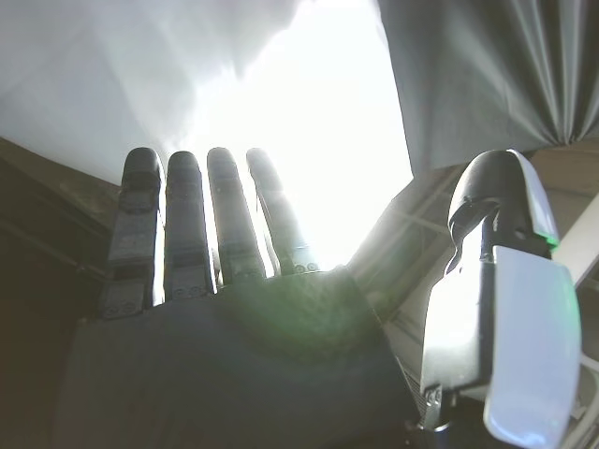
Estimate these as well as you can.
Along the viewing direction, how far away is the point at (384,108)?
The depth is 0.891m.
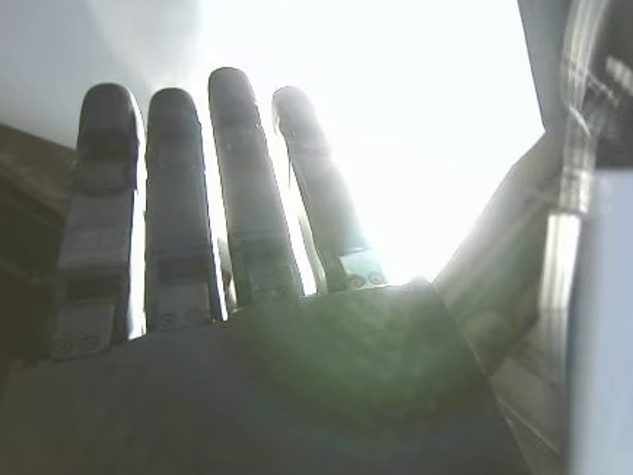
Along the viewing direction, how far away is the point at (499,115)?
The depth is 0.988m.
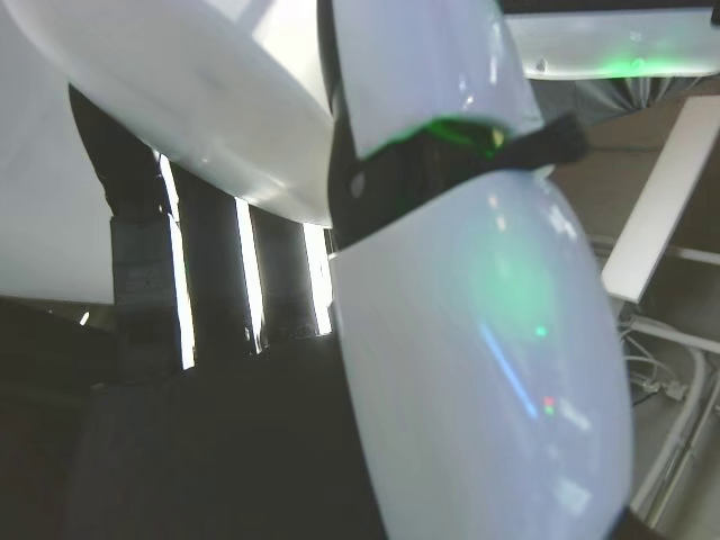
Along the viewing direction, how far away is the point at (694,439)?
The depth is 1.348m.
